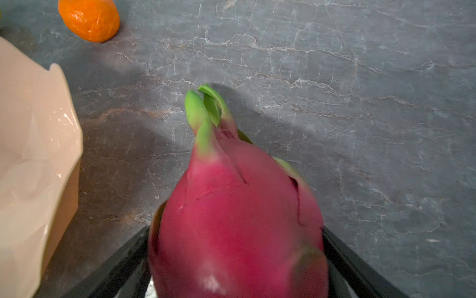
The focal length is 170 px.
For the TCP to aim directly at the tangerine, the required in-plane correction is 163 millimetres left and 122 millimetres up.
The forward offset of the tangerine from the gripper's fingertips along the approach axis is 172 millimetres.
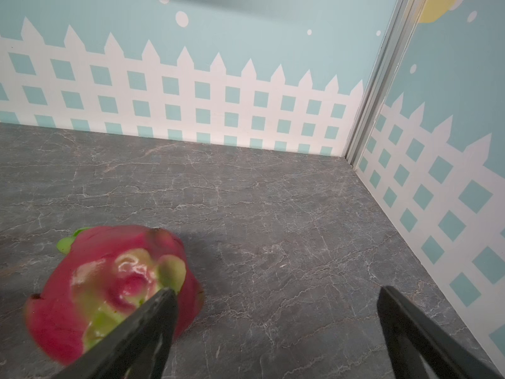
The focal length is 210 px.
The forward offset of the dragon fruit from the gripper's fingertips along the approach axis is 27 millimetres.
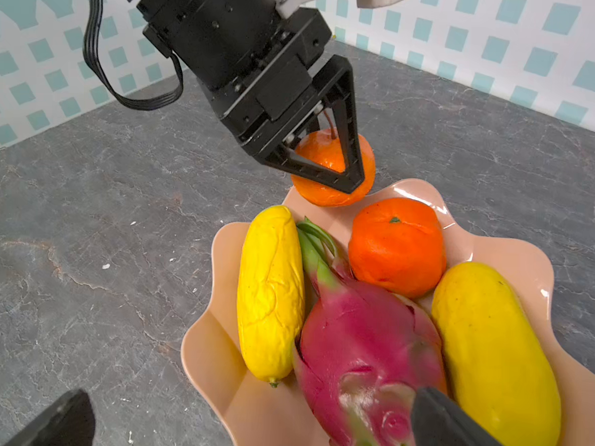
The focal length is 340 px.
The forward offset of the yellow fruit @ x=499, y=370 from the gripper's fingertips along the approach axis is 62 millimetres.
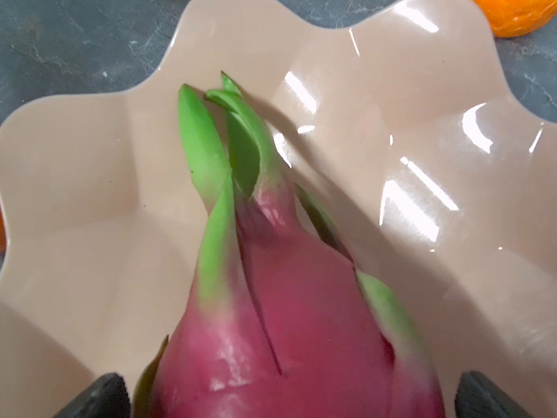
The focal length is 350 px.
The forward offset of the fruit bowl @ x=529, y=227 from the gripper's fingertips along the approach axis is 57 millimetres.
